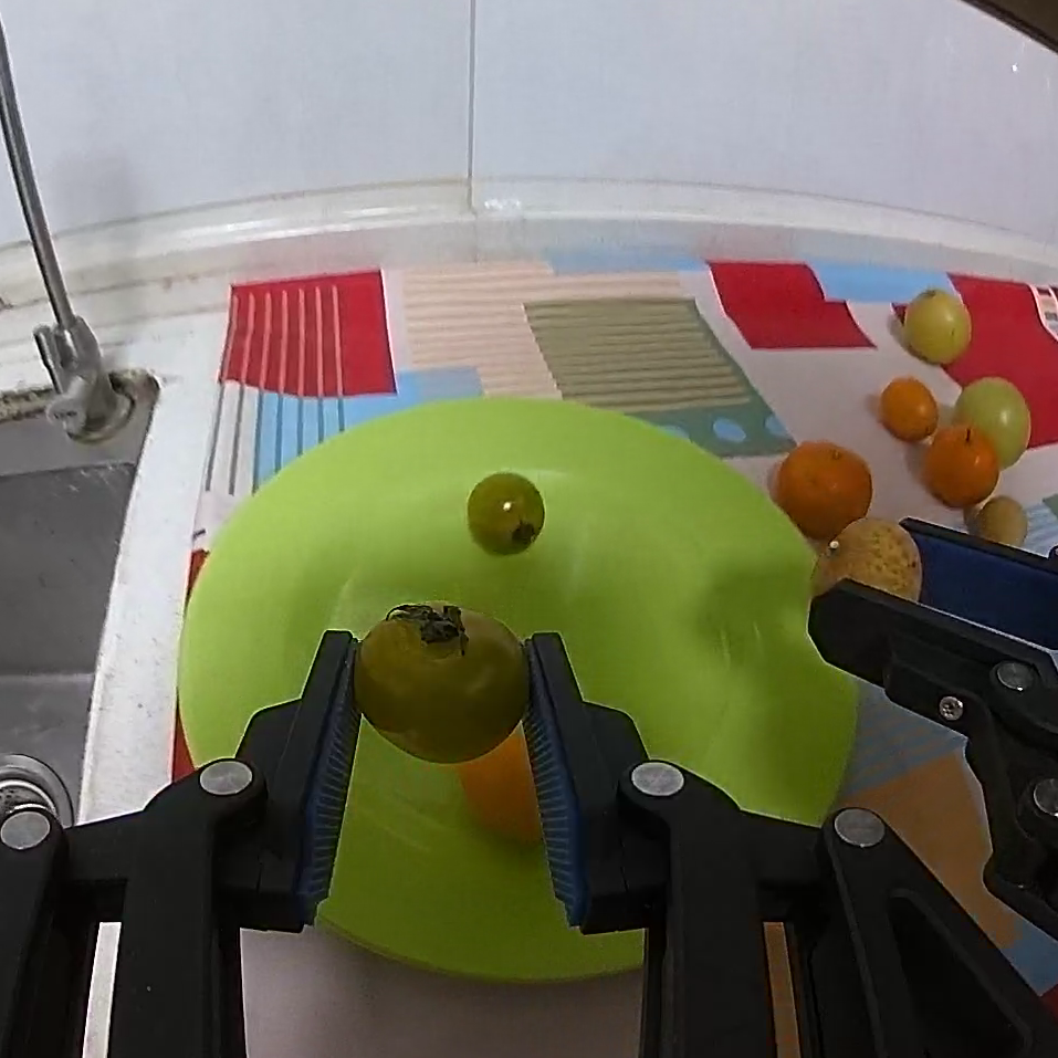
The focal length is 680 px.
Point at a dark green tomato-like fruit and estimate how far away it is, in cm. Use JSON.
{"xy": [438, 673], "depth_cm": 10.0}
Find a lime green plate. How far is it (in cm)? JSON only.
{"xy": [671, 578], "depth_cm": 23.4}
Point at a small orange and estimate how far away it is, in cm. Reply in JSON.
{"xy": [960, 469], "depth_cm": 25.1}
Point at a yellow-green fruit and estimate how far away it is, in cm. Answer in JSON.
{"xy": [875, 554], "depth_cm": 11.7}
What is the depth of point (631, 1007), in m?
0.134
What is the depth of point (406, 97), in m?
0.334
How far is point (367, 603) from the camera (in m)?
0.228
